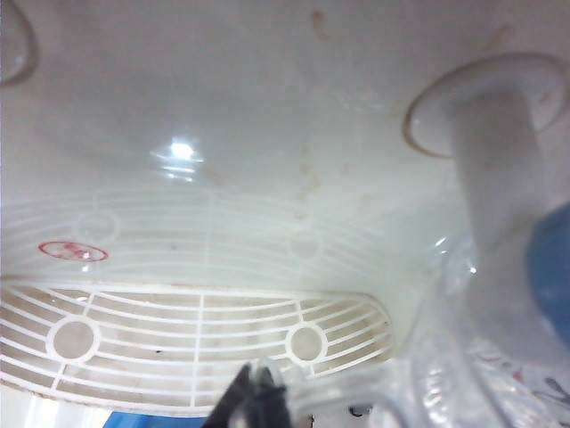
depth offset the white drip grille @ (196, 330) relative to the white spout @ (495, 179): 150 mm
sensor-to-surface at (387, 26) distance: 67 mm
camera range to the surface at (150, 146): 100 mm
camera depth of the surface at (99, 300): 216 mm
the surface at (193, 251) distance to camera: 175 mm
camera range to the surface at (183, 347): 219 mm
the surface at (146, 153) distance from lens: 103 mm
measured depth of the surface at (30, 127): 92 mm
